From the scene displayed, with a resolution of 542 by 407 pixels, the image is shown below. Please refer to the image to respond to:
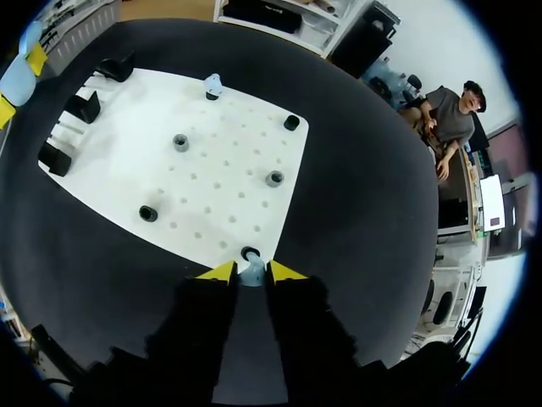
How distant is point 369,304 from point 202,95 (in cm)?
29.9

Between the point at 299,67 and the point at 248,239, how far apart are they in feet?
0.776

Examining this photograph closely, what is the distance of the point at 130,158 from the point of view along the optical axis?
0.121 m

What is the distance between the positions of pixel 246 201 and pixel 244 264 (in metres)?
0.050

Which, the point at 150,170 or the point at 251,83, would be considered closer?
the point at 150,170

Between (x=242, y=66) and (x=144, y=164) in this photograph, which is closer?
(x=144, y=164)

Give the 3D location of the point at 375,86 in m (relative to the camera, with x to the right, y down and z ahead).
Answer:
(1.106, -1.065, 1.188)

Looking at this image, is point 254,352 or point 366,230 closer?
point 254,352

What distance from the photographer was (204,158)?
0.453ft

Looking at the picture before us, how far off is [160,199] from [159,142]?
0.049 meters

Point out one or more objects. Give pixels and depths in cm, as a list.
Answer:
- round black holder (250, 249): 13.4 cm
- small pale-blue earbud (251, 275): 9.0 cm

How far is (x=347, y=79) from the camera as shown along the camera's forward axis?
0.229 meters

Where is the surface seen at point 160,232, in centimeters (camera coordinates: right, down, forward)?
(-7.5, 2.6, 11.9)

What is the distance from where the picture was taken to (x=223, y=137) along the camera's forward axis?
0.478ft

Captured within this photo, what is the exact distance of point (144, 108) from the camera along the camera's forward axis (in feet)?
0.430

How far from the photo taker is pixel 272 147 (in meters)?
0.155

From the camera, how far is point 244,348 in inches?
4.71

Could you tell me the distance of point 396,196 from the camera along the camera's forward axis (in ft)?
0.661
